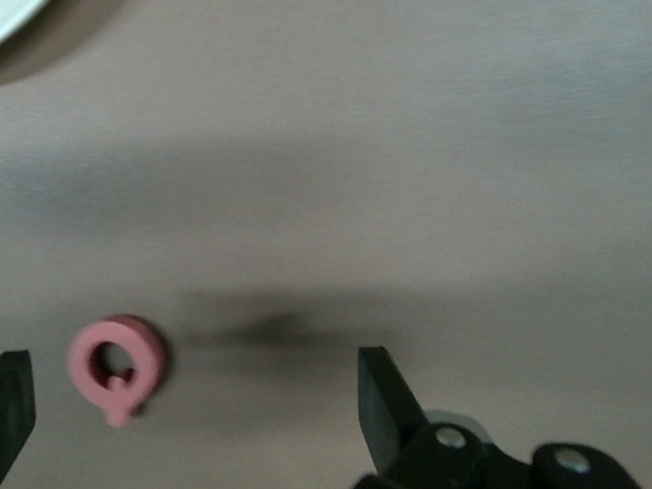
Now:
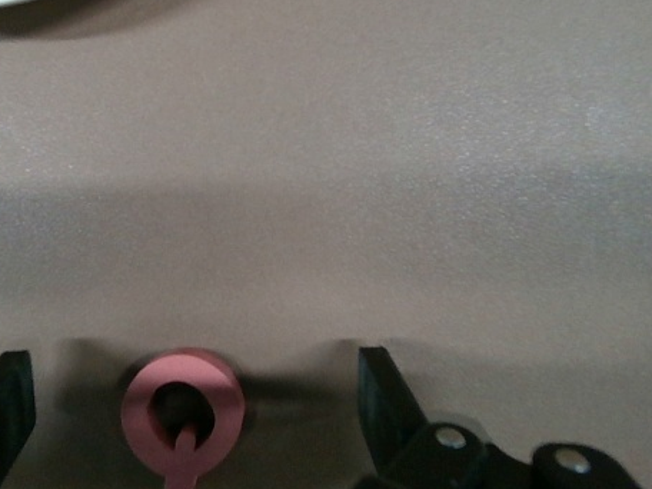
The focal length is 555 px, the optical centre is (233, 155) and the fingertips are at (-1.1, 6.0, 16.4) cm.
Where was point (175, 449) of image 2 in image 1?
[109, 389]
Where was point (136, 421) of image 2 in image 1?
[78, 368]
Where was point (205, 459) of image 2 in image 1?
[133, 395]
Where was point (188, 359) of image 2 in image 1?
[114, 325]
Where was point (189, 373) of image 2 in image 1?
[115, 335]
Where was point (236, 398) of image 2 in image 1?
[153, 350]
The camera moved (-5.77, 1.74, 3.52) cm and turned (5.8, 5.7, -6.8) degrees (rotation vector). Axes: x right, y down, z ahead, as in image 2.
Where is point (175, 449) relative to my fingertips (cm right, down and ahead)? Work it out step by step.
Same point in image 1: (109, 389)
Lens distortion: small
With the camera's turn undone = (109, 389) rotated by (-5.8, -5.7, 6.8) degrees = (9, 445)
Disparity in x = 9 - 175 = -166 px
Pixels from centre = 9 - 233 = -224 px
Depth = (focal length × move right - pixels from centre × move ahead) / disparity = (555 × (-5.77) - (-224) × 3.52) / (-166) = (-3202.35 - (-788.48)) / (-166) = -2413.87 / (-166) = 14.5 cm
Right of the camera = (x - centre x) × depth / focal length = (175 - 233) × 14.5 / 555 = -1.5 cm
Down from the camera = (y - centre y) × depth / focal length = (449 - 155) × 14.5 / 555 = 7.7 cm
From the fingertips = (right, down, depth) - fingertips = (-1.5, 7.7, 14.5) - (-1.1, 6.0, 16.4) = (-0.4, 1.7, -1.9) cm
Would closing now pinch that exact spot? maybe
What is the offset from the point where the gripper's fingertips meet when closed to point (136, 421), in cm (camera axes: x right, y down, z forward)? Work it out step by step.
Same point in image 1: (78, 368)
Lens distortion: small
With the camera's turn undone = (78, 368) rotated by (-5.8, -5.7, 6.8) degrees = (-22, 419)
Disparity in x = -22 - 136 = -158 px
Pixels from centre = -22 - 233 = -255 px
Depth = (focal length × move right - pixels from centre × move ahead) / disparity = (555 × (-5.77) - (-255) × 3.52) / (-158) = (-3202.35 - (-897.6)) / (-158) = -2304.75 / (-158) = 14.6 cm
Right of the camera = (x - centre x) × depth / focal length = (136 - 233) × 14.6 / 555 = -2.6 cm
Down from the camera = (y - centre y) × depth / focal length = (421 - 155) × 14.6 / 555 = 7.0 cm
From the fingertips = (right, down, depth) - fingertips = (-2.6, 7.0, 14.6) - (-1.1, 6.0, 16.4) = (-1.5, 1.0, -1.8) cm
Would closing now pinch that exact spot? yes
